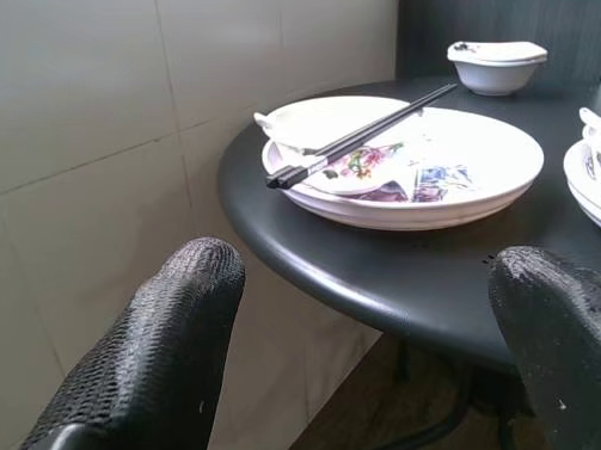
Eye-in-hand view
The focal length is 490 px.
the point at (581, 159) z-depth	324 mm.
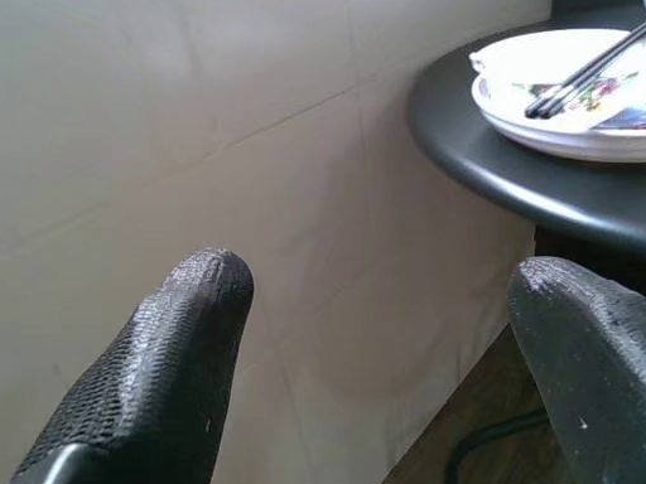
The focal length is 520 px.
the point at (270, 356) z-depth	577 mm.
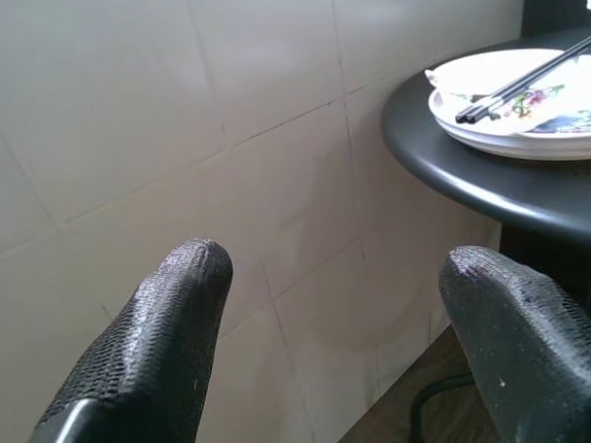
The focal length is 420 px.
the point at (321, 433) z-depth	812 mm.
